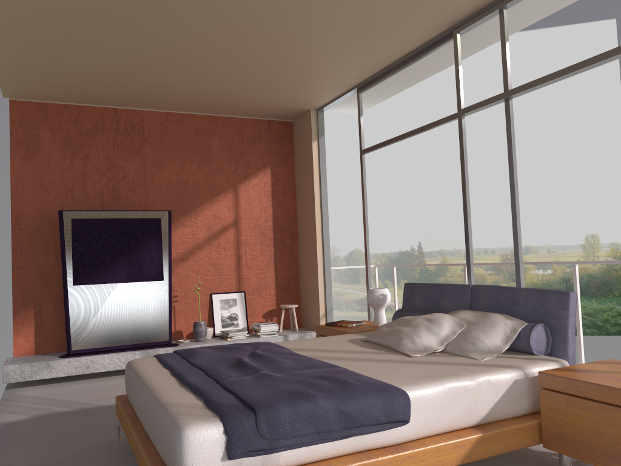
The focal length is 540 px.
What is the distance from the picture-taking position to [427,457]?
2.50 m

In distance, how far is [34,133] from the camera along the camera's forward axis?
6144 mm

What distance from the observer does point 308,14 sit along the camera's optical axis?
4322mm

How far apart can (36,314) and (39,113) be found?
2290 mm

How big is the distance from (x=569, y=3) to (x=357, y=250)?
64.7 ft

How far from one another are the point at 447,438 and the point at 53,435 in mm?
2907

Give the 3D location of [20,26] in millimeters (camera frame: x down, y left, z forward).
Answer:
(-1652, 2321, 4302)

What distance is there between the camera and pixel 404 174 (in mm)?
23520

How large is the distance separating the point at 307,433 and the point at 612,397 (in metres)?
1.38

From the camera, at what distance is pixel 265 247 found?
726 cm

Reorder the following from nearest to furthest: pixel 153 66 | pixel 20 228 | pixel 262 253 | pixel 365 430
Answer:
pixel 365 430, pixel 153 66, pixel 20 228, pixel 262 253

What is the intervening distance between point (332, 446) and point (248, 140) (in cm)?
544

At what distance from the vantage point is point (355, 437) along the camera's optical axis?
2408mm

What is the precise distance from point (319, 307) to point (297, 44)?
336 cm

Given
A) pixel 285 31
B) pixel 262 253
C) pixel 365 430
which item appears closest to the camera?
pixel 365 430

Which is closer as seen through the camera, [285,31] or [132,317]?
[285,31]

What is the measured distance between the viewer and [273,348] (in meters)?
3.70

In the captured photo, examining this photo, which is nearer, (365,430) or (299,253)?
(365,430)

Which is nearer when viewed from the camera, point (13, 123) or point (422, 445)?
point (422, 445)

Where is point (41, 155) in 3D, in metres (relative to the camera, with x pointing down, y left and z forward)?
(-0.89, 3.08, 6.16)

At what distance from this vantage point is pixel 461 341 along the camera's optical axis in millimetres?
3352

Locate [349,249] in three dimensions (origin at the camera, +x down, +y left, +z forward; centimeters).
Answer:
(72, -174, 2399)

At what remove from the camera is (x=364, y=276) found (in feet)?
78.0
